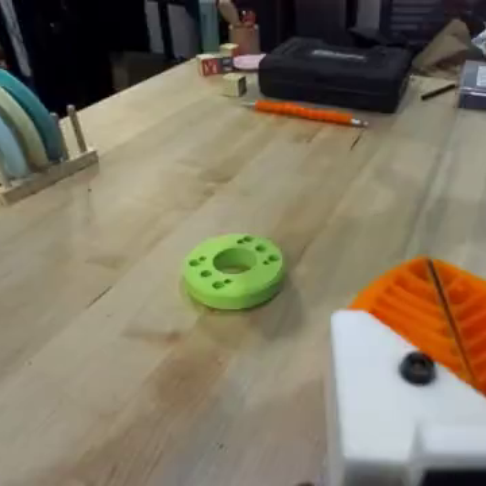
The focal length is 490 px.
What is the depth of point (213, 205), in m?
0.54
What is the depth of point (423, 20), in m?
1.49
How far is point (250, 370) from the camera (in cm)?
36.2
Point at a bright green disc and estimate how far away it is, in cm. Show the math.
Location: (235, 263)
Edges: (182, 271), (282, 271)
Span in the image = 282 − 182 = 100 px
Real span ≈ 8.5 cm
Distance = focal length × real span ÷ span in the image = 490 × 8.5 ÷ 100 = 41.6 cm
